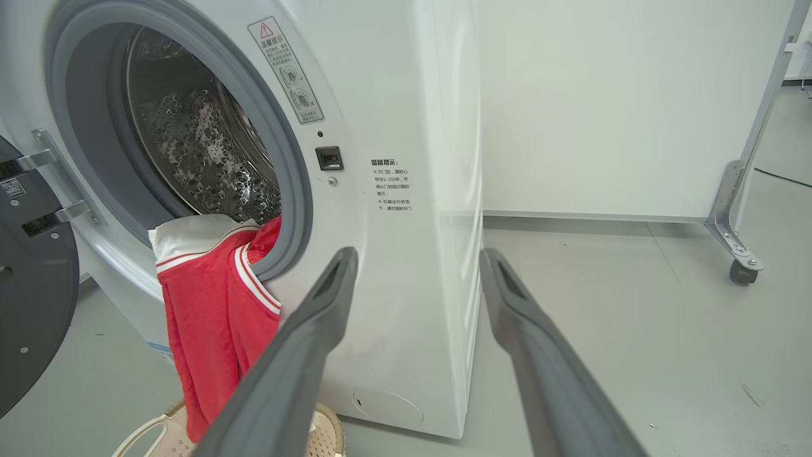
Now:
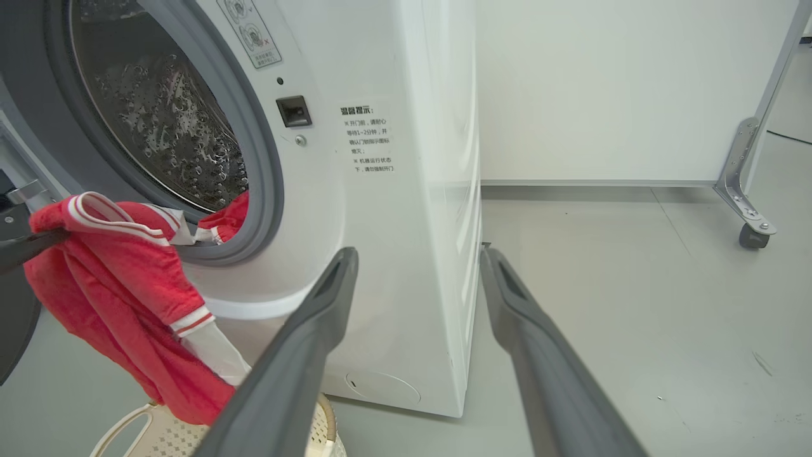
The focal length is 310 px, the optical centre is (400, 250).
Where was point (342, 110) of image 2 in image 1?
[373, 162]
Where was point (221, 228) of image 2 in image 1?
[250, 253]
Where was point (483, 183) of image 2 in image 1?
[485, 214]
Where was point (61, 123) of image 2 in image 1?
[110, 151]
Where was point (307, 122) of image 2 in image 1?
[340, 167]
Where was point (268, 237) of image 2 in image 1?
[293, 262]
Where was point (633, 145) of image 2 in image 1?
[627, 182]
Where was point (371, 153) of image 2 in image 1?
[393, 195]
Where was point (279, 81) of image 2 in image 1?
[319, 134]
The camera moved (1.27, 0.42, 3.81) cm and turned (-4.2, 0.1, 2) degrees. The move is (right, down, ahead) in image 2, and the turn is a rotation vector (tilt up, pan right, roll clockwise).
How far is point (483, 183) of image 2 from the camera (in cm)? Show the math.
In image 1: (485, 214)
Lens distortion: small
Without the rotation = (485, 214) rotated by (4.2, -0.1, -2) degrees = (484, 188)
Disparity in y = 188 - 183 = 5 px, too small to triangulate
Depth by eye ≈ 95.1 cm
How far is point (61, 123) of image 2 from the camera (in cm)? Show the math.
In image 1: (110, 151)
Lens distortion: too large to triangulate
Depth by eye ≈ 36.1 cm
